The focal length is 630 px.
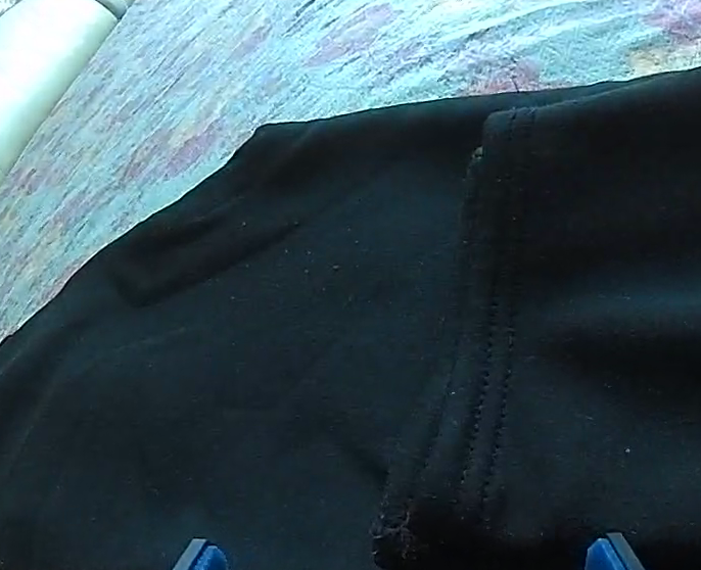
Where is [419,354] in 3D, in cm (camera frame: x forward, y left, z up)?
(18.0, -2.0, -2.0)

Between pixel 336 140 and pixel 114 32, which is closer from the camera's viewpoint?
pixel 336 140

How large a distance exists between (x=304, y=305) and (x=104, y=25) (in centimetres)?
146.8

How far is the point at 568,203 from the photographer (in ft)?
0.51

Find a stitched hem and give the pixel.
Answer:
(470, 377)

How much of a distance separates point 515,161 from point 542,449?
0.08 metres

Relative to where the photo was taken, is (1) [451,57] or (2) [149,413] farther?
(1) [451,57]

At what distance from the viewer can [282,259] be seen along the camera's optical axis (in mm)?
253

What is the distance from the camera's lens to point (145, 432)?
237 mm

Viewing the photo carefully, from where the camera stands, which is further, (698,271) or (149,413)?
(149,413)

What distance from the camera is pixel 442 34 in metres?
0.32

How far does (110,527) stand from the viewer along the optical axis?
0.718 ft

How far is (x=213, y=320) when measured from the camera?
0.26 m

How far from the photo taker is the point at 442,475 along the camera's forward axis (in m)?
0.13

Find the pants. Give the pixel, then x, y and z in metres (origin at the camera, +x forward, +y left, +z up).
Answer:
(663, 358), at (0.119, -0.065, -0.014)

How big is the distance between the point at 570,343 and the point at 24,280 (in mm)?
605

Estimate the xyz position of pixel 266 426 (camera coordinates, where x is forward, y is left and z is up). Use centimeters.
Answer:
(20.1, 2.8, -4.6)

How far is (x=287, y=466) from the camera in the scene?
0.18m

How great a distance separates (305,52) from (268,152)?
17.6 centimetres
